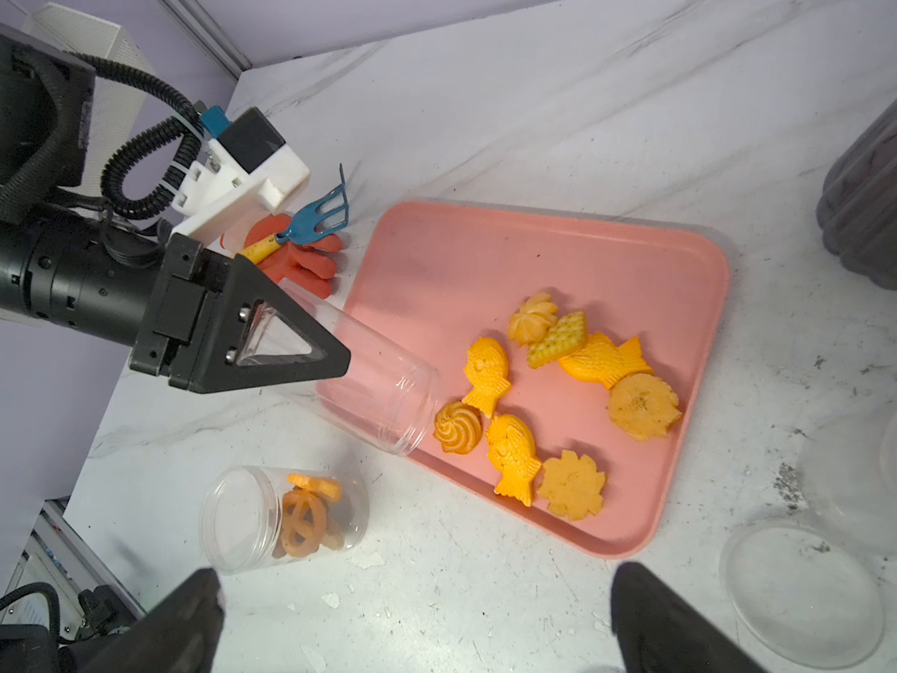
The gripper lines up with the pink tray seen at column 467, row 264 by moving to the right.
Horizontal move in the image needed to bring the pink tray seen at column 467, row 264 to the blue rake seen at column 318, row 217: left.
